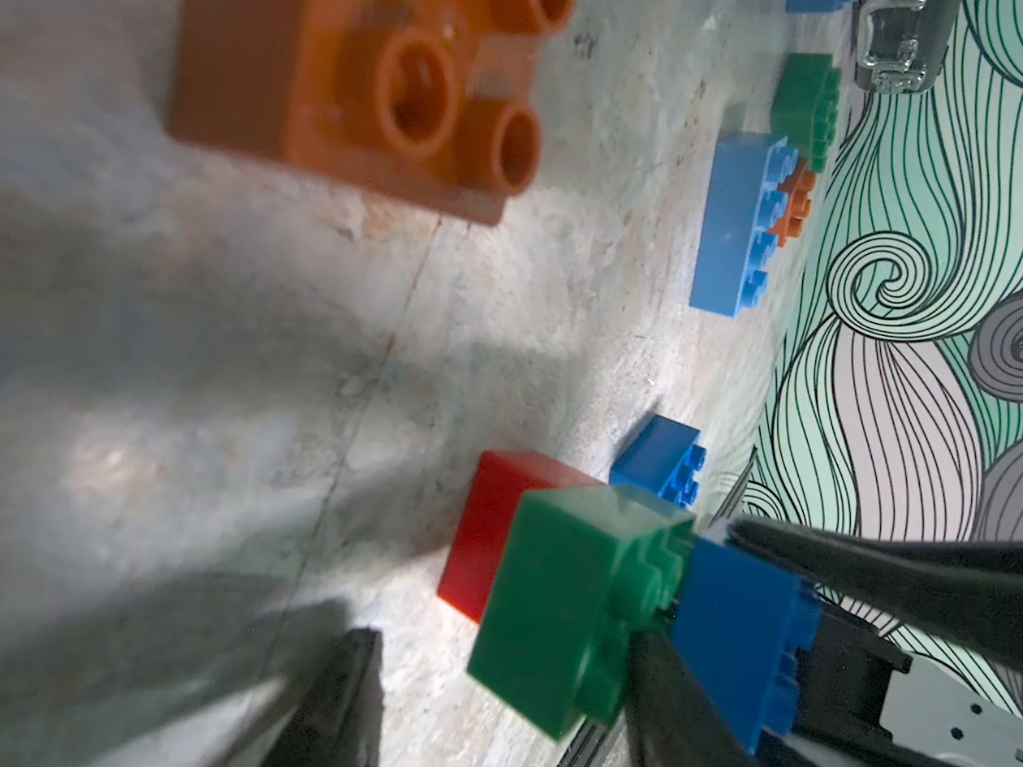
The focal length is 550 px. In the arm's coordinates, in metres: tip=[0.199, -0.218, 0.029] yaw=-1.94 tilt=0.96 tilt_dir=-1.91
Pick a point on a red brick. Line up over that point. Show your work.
Red brick: pixel (491, 523)
Where the gripper would land: (501, 647)
Gap right in the image: about 0.020 m
Gap up in the image: about 0.002 m
Image right, in the arm's axes = (cos(yaw), sin(yaw)) = (cos(-1.94), sin(-1.94)) = (-0.361, -0.933)
Image up, in the arm's axes = (-sin(yaw), cos(yaw)) = (0.933, -0.361)
Move = gap right * image right + gap up * image up = 0.020 * (-0.361, -0.933) + 0.002 * (0.933, -0.361) = (-0.005, -0.019) m
Target = tip + move = (0.199, -0.218) + (-0.005, -0.019) = (0.194, -0.237) m
Length of the move = sqrt((-0.005)^2 + (-0.019)^2) = 0.01965 m
Lined up before moving (within 0.02 m)? 0.01965 < 0.02, so yes
